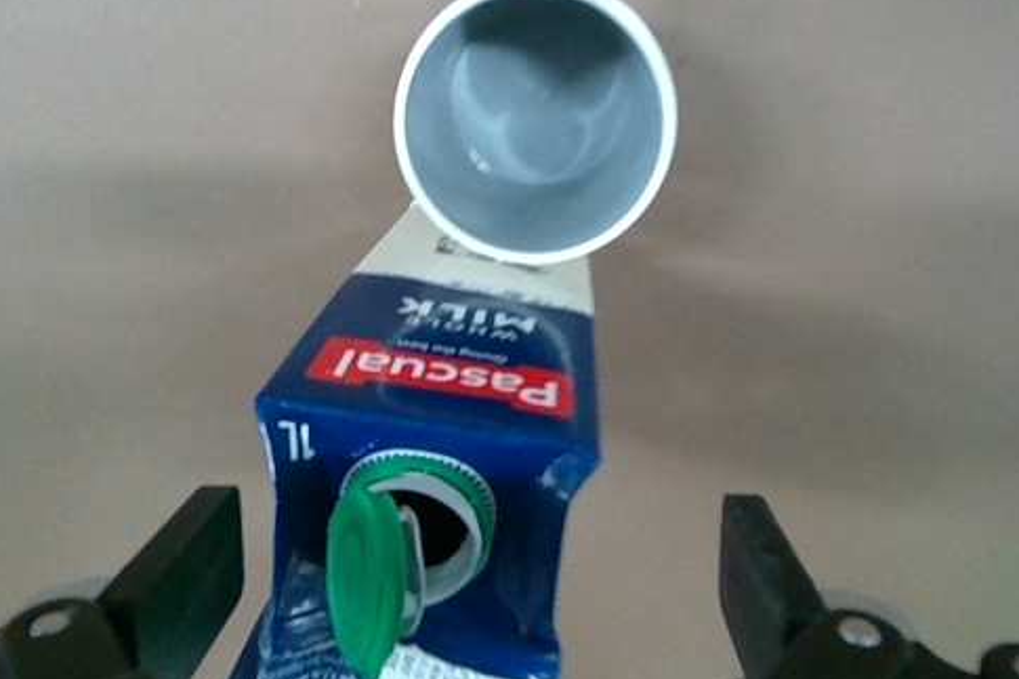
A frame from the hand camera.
Does the cup at (534, 116) have to move farther from or closer to the camera to get to the milk at (435, 526)? Answer in JSON.
=> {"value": "closer"}
Image-space vertical direction needed to move the cup at (534, 116) onto the milk at (435, 526): up or down? Answer in JSON.
=> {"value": "down"}
is the cup at (534, 116) less than 6 centimetres across
Answer in JSON.
=> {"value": false}
